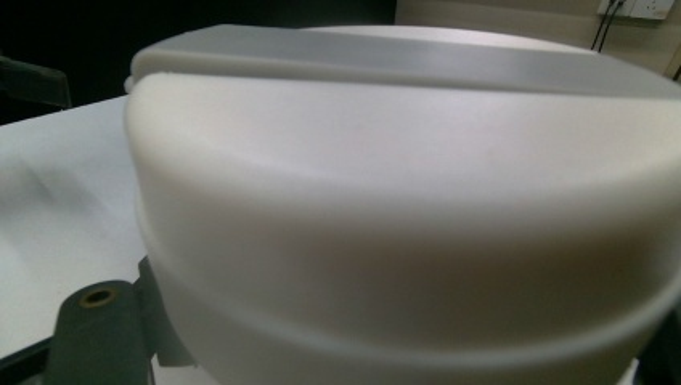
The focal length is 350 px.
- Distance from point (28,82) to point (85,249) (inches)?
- 5 inches
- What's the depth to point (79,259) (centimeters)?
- 21 centimeters
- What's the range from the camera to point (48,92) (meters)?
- 0.23 meters
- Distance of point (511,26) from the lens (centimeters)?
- 125 centimeters
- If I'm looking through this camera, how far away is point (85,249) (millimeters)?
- 221 millimeters
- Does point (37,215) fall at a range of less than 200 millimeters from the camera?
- No
